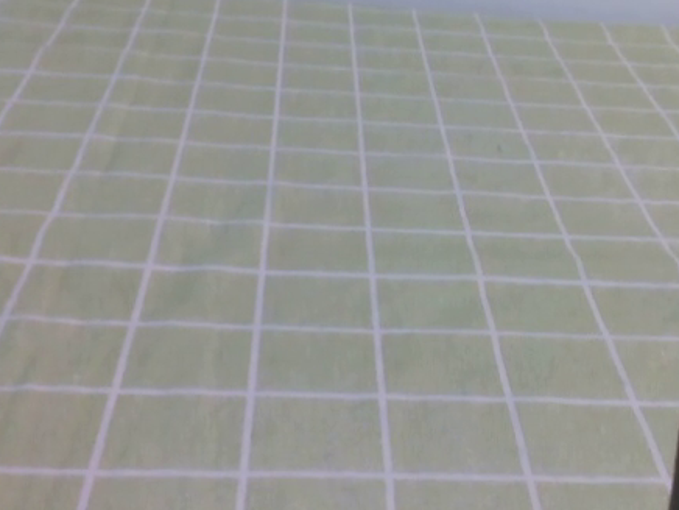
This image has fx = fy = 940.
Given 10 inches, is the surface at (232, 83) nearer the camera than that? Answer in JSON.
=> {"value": false}
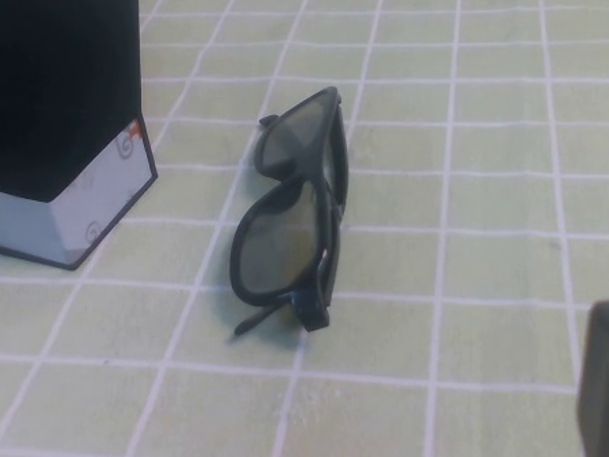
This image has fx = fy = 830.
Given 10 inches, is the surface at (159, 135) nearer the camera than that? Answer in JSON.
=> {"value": false}
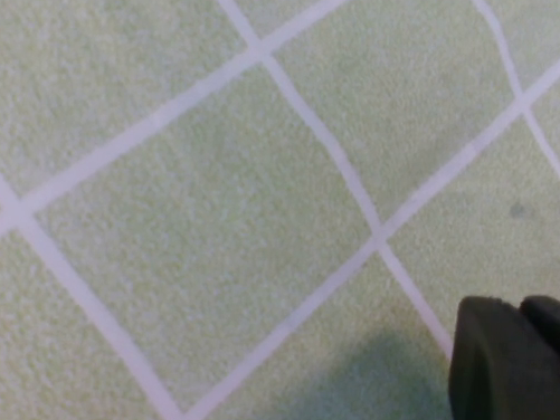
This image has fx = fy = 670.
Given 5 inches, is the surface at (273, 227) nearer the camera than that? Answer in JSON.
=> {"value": true}
